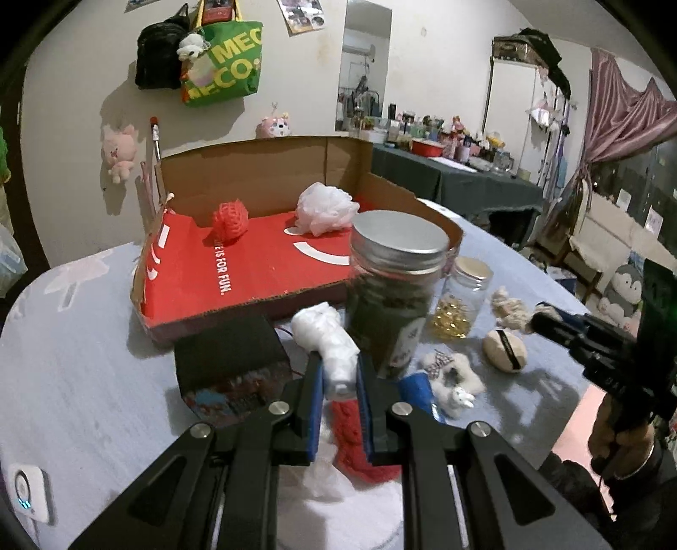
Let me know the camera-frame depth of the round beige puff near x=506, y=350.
21.6 cm
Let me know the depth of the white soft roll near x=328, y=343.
11.6 cm
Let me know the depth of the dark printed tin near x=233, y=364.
13.3 cm
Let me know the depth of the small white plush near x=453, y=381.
19.5 cm
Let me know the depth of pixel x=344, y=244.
36.6 cm
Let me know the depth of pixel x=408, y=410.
7.7 cm
